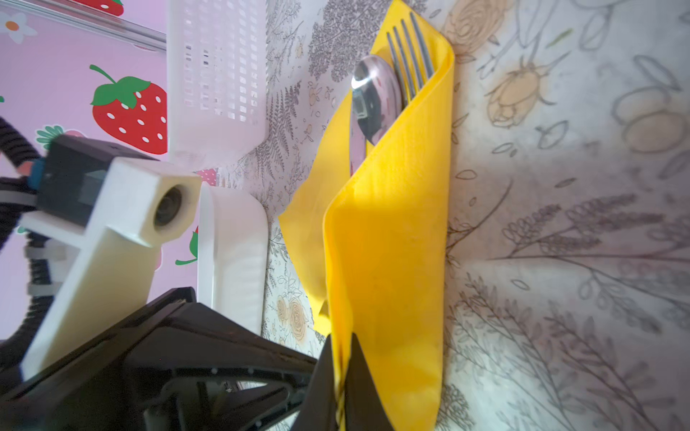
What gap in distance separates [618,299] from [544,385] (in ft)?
0.120

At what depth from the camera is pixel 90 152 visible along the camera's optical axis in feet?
0.312

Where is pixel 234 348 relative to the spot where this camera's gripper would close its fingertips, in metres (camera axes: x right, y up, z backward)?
(-0.049, -0.010, -0.019)

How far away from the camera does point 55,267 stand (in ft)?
0.353

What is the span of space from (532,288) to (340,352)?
71mm

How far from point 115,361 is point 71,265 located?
1.92 inches

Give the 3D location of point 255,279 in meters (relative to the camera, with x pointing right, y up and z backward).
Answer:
(-0.108, -0.081, -0.303)

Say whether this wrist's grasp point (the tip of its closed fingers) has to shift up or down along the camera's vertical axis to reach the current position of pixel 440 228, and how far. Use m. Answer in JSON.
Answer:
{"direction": "up", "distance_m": 0.043}

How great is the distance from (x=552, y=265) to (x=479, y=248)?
0.024 metres

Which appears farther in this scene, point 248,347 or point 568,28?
point 248,347

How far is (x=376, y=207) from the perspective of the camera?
0.097 metres

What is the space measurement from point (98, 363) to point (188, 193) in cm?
6.9

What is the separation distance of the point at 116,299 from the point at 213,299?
171 mm

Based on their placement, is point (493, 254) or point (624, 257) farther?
point (493, 254)

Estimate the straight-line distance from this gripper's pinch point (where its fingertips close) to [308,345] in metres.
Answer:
0.152

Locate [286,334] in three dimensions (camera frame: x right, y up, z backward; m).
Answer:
(-0.060, -0.129, -0.266)

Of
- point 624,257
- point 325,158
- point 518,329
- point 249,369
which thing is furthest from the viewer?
point 325,158

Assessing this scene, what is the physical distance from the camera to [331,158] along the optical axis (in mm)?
187

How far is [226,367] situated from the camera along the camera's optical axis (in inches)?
4.18

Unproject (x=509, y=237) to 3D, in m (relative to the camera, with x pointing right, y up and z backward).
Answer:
(0.064, -0.010, -0.092)

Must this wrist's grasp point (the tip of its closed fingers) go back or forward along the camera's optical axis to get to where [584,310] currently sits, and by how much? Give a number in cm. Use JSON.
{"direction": "back", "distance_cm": 1.9}

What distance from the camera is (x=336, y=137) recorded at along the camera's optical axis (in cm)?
18.0

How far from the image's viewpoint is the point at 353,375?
71 mm

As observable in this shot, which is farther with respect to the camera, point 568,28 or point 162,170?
point 162,170

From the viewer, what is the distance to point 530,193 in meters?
0.087

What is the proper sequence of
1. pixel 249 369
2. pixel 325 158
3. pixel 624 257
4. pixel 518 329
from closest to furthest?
1. pixel 624 257
2. pixel 518 329
3. pixel 249 369
4. pixel 325 158

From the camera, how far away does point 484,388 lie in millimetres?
99
